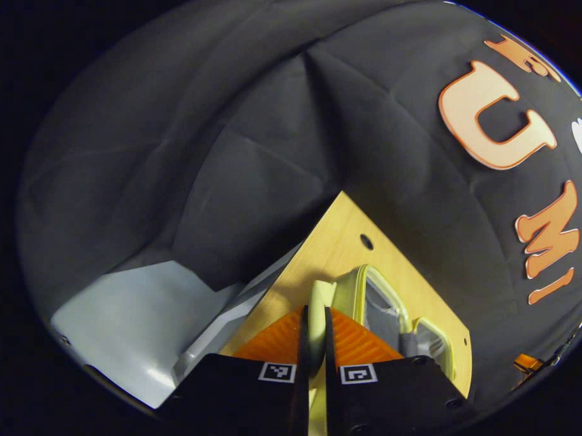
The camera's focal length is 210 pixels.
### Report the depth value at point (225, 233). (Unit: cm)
approximately 76.2 centimeters

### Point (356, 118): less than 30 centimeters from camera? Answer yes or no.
no

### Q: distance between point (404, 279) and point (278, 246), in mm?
approximately 481 millimeters

